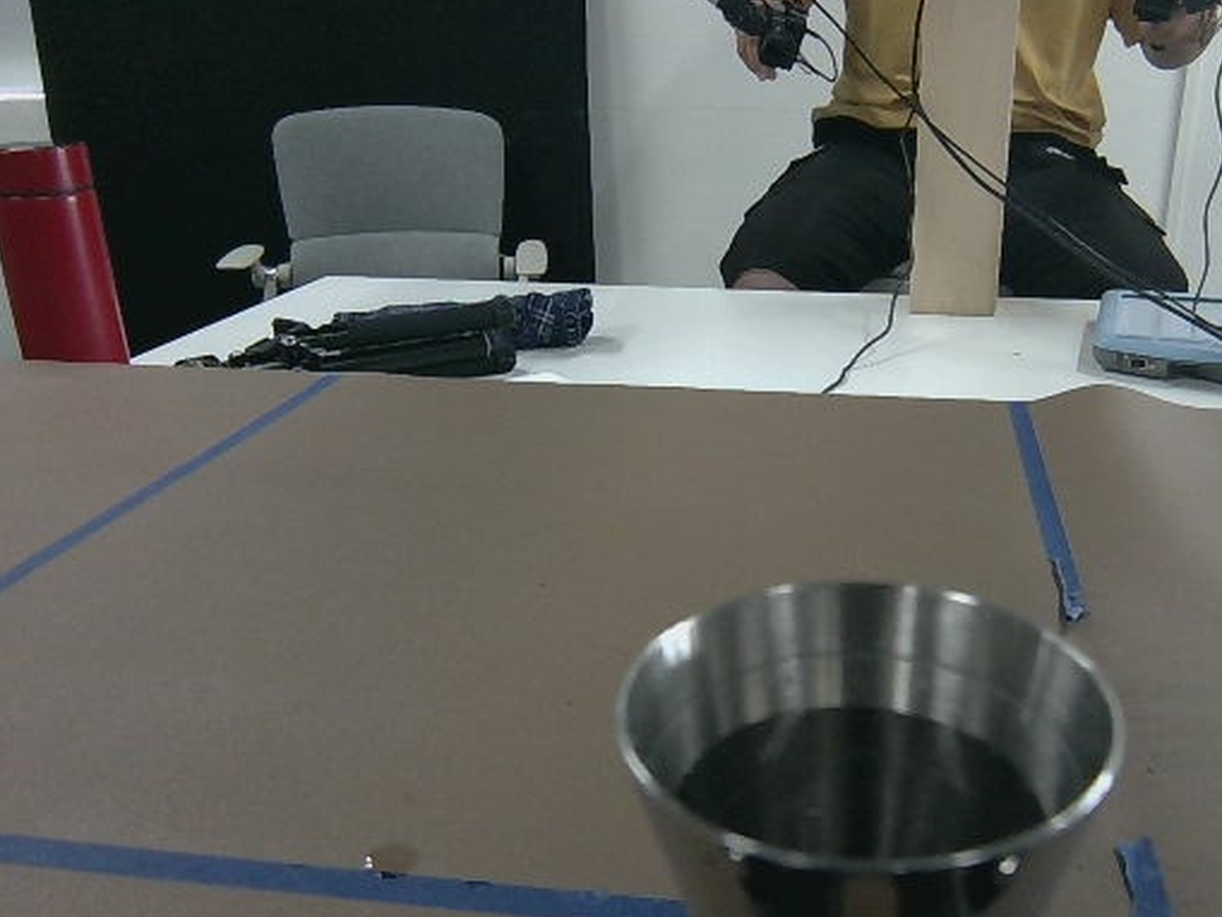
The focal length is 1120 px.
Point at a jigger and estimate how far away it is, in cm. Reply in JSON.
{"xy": [872, 766], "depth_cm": 22.8}
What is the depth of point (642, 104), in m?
2.420
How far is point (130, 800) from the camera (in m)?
0.312
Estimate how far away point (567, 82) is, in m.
2.286
